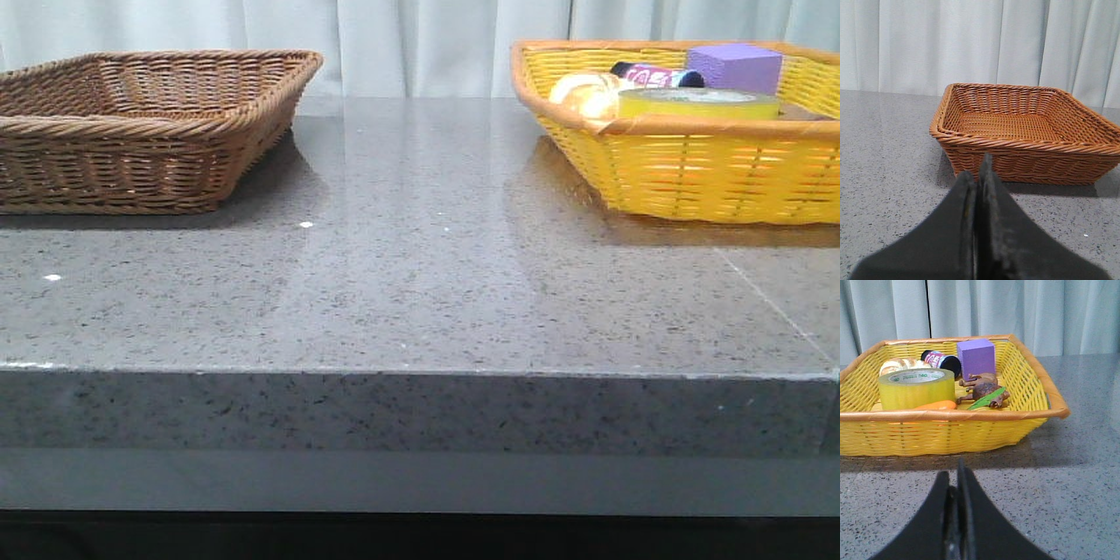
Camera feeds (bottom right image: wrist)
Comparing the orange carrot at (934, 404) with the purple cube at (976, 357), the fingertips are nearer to the orange carrot.
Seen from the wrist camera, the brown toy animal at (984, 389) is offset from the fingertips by 44 mm right.
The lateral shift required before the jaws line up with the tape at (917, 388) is 47 mm left.
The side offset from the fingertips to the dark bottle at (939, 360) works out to 26 mm left.
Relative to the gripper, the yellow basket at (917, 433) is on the left.
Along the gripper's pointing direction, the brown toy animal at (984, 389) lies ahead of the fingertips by 304 mm.
